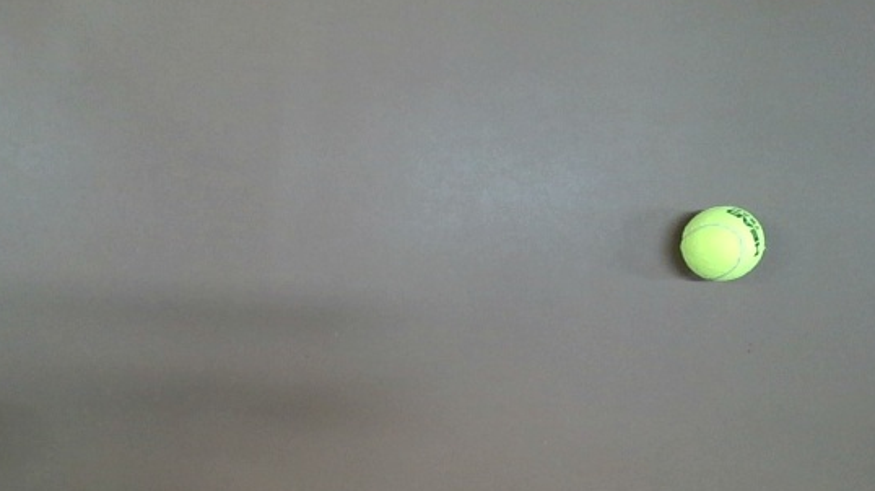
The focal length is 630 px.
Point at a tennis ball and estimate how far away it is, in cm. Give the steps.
Location: (724, 243)
Opposite edges: (722, 207), (722, 280)
Size in pixels = 280 − 207 = 73 px
Physical size ≈ 6.5 cm
Depth = focal length × physical size ÷ size in pixels = 630 × 6.5 ÷ 73 = 56.1 cm
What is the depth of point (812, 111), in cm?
57.6
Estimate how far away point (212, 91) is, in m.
0.589
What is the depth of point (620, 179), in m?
0.592
